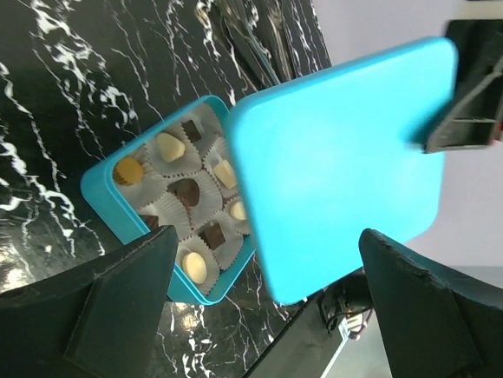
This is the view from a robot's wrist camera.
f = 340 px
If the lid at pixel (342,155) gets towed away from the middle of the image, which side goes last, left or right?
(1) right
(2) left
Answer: 2
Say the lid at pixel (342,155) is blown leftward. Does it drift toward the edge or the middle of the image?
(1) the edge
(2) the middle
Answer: 2
